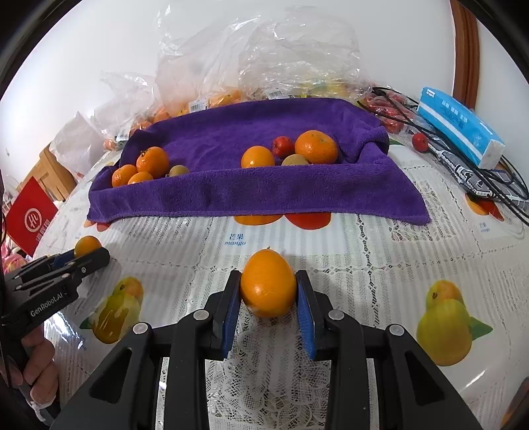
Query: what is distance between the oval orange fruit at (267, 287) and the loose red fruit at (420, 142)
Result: It's about 0.276 m.
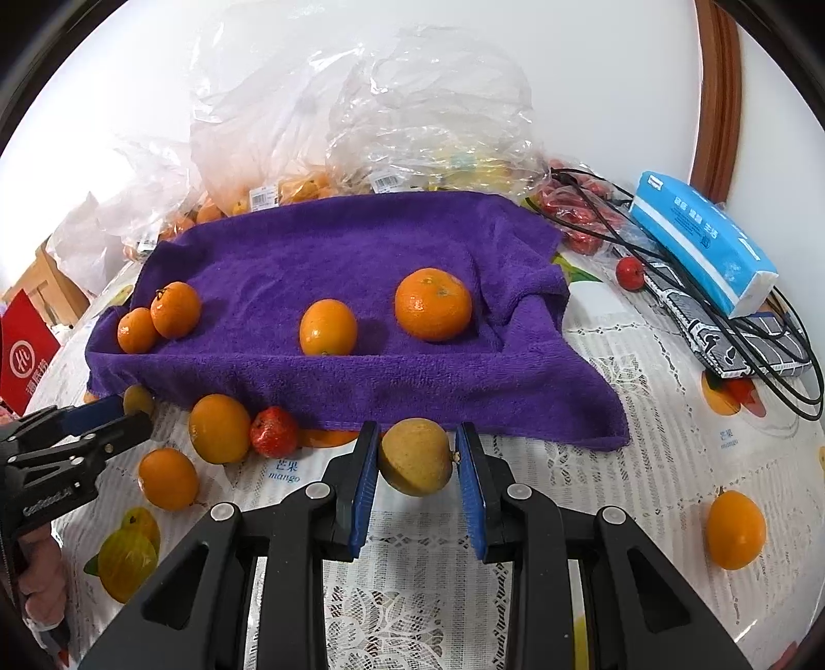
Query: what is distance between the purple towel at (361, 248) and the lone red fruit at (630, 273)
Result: It's about 0.225 m.
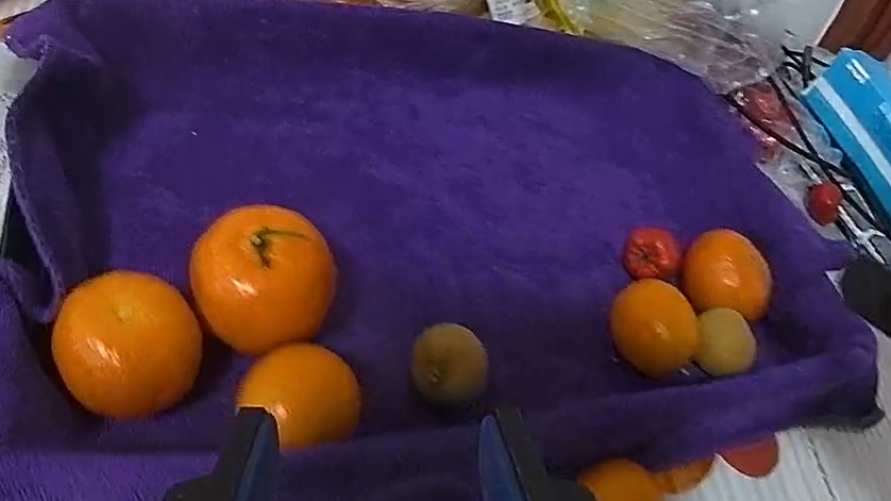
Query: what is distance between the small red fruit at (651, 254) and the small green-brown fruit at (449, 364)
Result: It's about 0.114 m.
